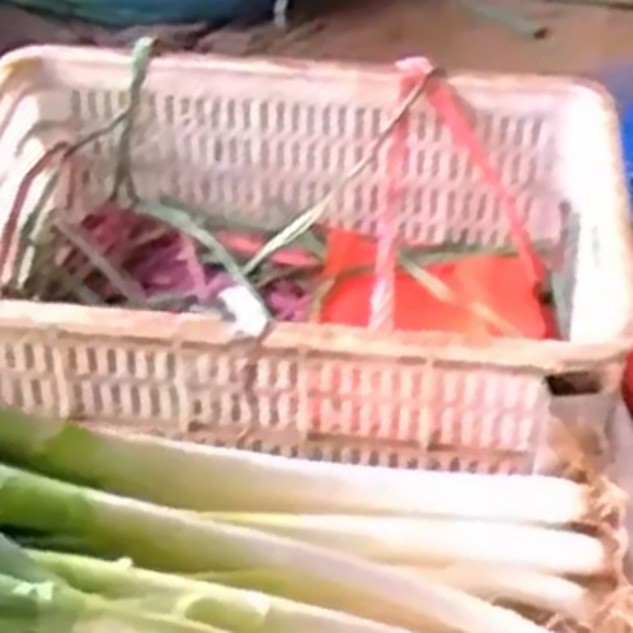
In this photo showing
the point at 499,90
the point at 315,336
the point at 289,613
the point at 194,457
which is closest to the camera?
the point at 289,613

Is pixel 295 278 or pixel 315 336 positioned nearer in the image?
pixel 315 336

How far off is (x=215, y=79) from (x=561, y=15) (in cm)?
79.3

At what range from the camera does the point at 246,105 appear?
1099 millimetres

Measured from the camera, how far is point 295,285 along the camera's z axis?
1.128 m

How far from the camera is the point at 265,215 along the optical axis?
3.843ft

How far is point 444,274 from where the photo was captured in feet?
3.778

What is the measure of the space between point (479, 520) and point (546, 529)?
39 mm

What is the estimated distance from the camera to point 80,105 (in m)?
1.127

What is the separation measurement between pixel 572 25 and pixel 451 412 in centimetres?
98.3

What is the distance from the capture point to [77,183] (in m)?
1.167

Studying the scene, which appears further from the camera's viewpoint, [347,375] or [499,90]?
[499,90]

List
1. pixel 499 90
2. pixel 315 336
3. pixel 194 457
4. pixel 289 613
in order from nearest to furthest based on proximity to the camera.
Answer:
pixel 289 613 → pixel 194 457 → pixel 315 336 → pixel 499 90

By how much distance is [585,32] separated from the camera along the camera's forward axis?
1709mm

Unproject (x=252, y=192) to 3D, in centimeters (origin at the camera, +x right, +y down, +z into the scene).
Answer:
(-5.7, -11.1, 116.4)

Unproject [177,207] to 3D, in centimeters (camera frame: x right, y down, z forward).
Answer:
(-12.6, -10.0, 119.5)

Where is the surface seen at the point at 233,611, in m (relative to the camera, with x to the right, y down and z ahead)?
(-0.038, 0.137, 0.623)

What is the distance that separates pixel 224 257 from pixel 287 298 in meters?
0.065

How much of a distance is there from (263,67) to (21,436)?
48.2 centimetres

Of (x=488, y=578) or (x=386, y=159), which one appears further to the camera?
(x=386, y=159)

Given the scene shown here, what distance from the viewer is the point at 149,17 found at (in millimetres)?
1705

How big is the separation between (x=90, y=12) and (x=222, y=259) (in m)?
0.692

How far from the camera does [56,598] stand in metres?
0.568
